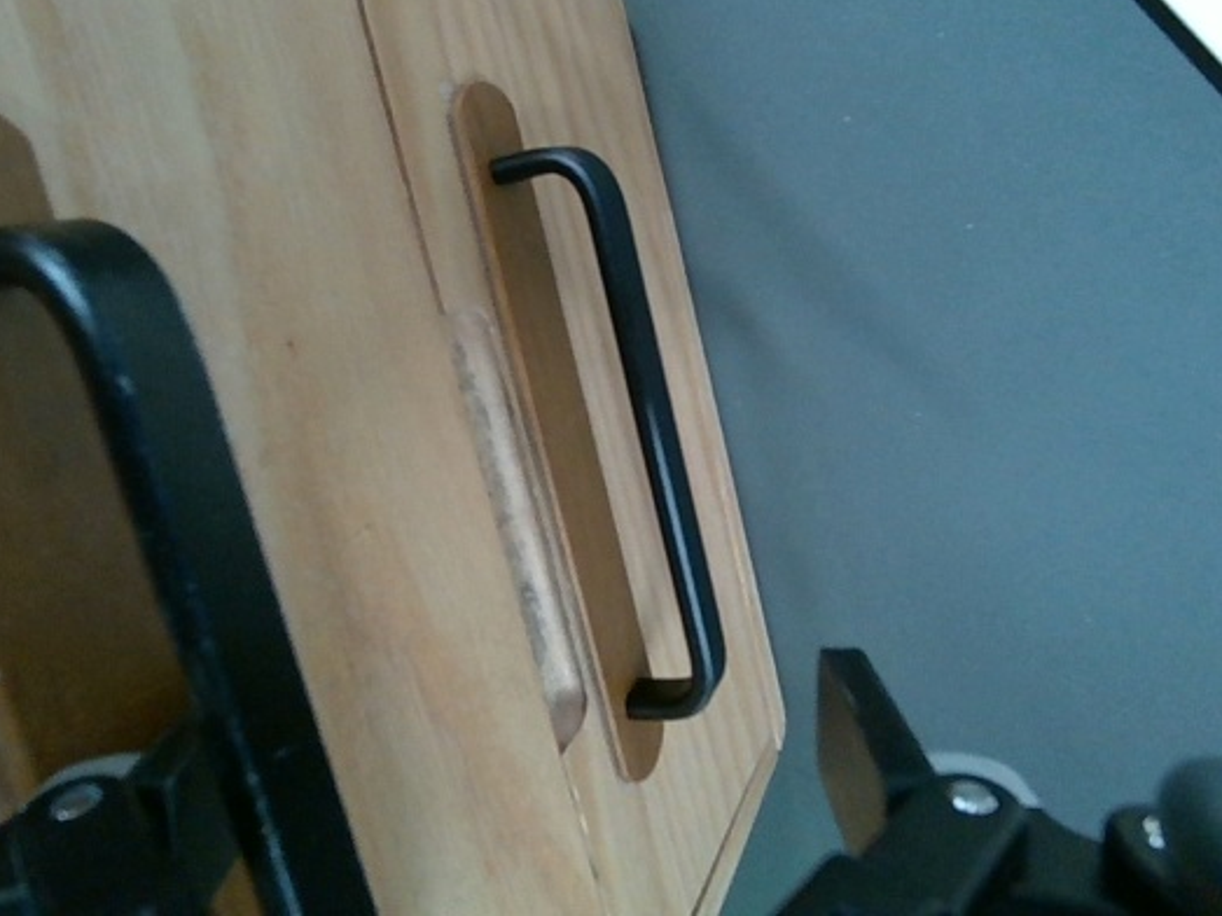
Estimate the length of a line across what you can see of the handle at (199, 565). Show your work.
Real span ≈ 9.2 cm
Edge pixels: (13, 227), (352, 843)
Span in the image = √((352 − 13)² + (843 − 227)²) = 703 px
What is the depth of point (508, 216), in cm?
24.9
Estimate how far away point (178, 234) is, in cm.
15.4
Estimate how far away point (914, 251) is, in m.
0.333
